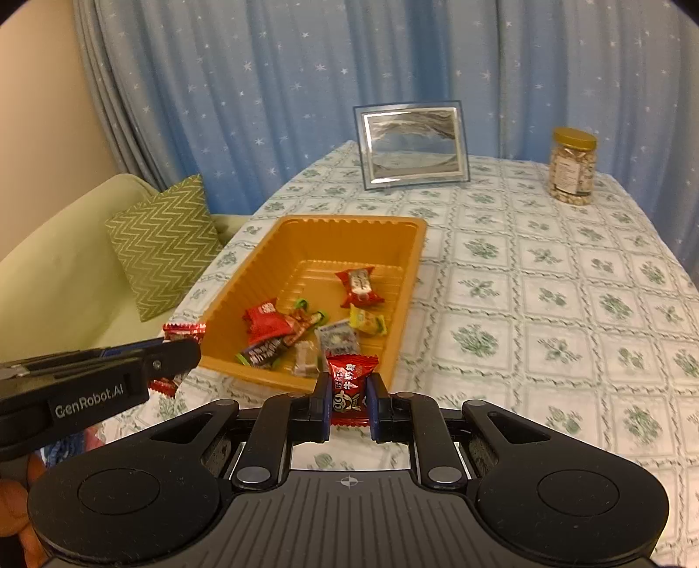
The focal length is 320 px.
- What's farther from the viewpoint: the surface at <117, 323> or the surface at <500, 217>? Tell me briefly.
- It's the surface at <117, 323>.
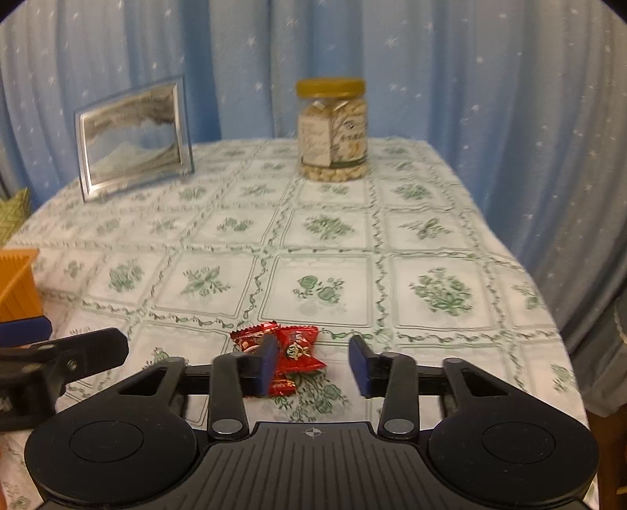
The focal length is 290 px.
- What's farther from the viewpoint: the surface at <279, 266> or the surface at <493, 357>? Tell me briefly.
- It's the surface at <279, 266>.
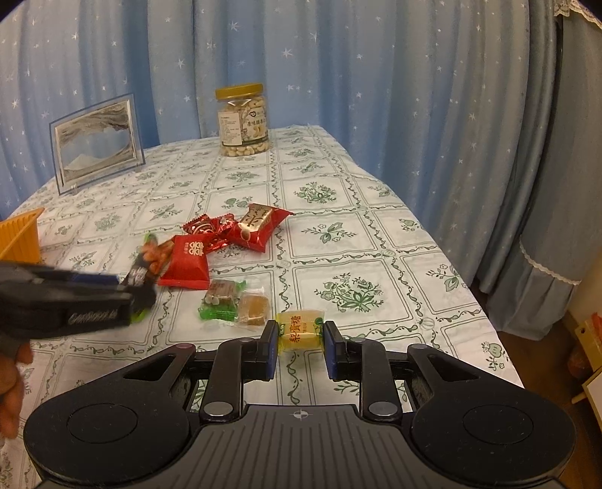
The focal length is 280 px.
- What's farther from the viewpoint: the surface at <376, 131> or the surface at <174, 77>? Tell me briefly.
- It's the surface at <376, 131>.
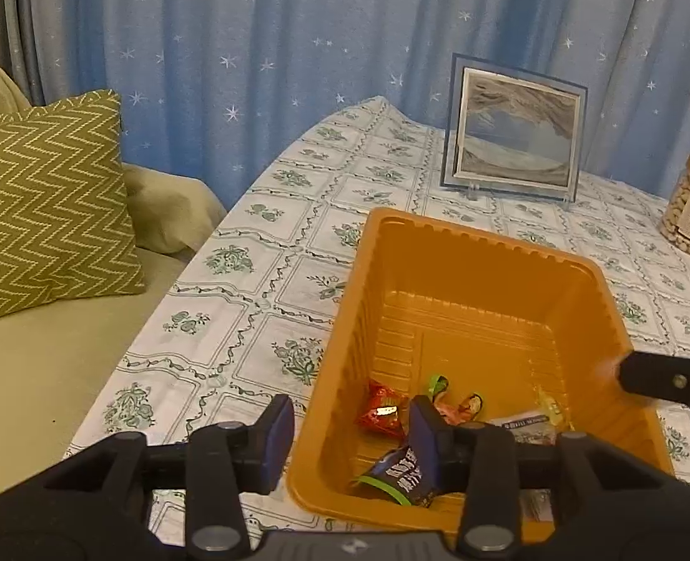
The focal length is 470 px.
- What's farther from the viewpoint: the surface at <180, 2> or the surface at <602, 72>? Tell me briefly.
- It's the surface at <180, 2>.
